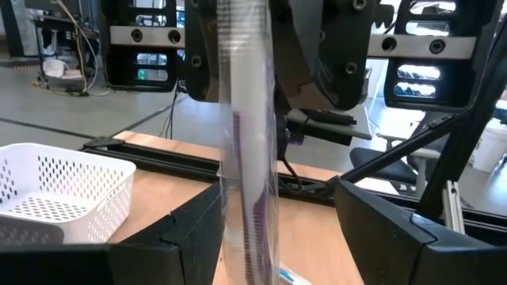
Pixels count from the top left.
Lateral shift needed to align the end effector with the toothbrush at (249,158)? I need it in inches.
0.4 in to the left

